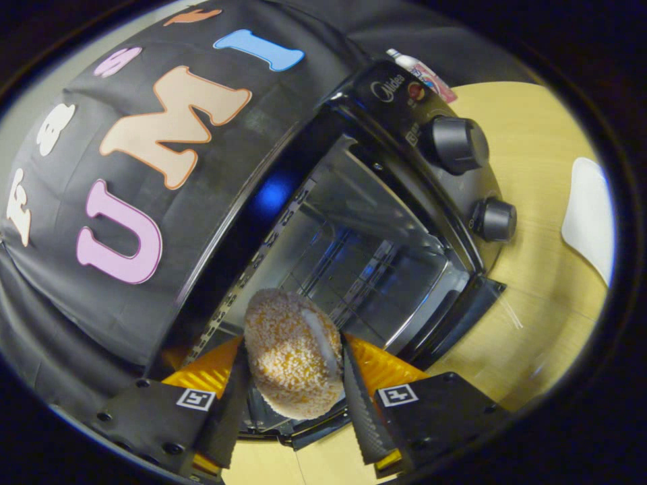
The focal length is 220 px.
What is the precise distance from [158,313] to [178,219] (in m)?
0.366

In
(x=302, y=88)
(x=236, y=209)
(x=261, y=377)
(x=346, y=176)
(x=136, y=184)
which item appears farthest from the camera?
(x=302, y=88)

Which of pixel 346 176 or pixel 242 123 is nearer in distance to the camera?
pixel 346 176

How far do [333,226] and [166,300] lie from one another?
58.5 cm

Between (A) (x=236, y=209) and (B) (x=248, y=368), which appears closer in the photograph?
(A) (x=236, y=209)

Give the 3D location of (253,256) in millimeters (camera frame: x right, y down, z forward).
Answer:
(-25, 6, 76)

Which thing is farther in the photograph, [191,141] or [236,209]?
[191,141]

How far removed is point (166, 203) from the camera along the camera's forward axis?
459 millimetres

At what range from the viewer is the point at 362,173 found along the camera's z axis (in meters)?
0.103

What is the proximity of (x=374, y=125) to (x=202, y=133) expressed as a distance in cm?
55.5

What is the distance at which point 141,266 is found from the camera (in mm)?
475

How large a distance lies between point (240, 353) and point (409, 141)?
145 millimetres

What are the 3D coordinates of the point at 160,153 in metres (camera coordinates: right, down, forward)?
(-0.405, -0.271, 0.409)

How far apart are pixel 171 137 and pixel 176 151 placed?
5.4 centimetres

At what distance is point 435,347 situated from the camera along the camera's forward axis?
134 mm

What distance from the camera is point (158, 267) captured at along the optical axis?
497 millimetres

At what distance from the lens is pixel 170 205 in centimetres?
46.6

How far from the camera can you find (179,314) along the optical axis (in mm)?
70

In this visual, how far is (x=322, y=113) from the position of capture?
69 mm

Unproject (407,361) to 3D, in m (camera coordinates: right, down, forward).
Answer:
(0.068, 0.103, 0.139)

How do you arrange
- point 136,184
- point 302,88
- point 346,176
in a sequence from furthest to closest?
point 302,88 → point 136,184 → point 346,176

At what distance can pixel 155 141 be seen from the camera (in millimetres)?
389
